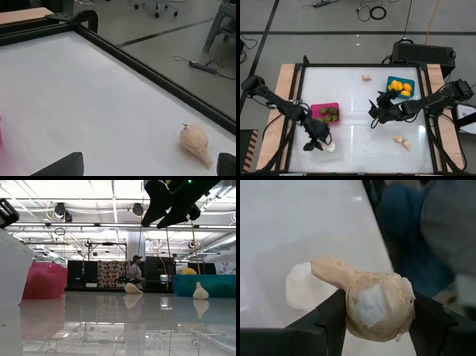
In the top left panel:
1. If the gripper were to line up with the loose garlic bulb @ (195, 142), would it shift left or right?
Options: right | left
right
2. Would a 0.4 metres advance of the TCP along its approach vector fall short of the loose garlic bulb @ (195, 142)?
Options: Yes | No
No
